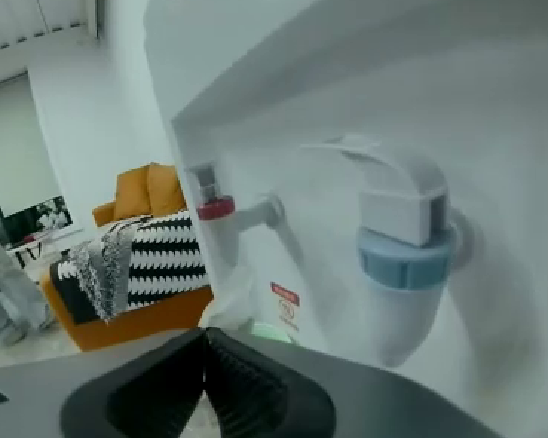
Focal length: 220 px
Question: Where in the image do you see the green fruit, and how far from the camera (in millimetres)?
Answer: Not found

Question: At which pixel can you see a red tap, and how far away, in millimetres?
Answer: column 214, row 207, 129 millimetres

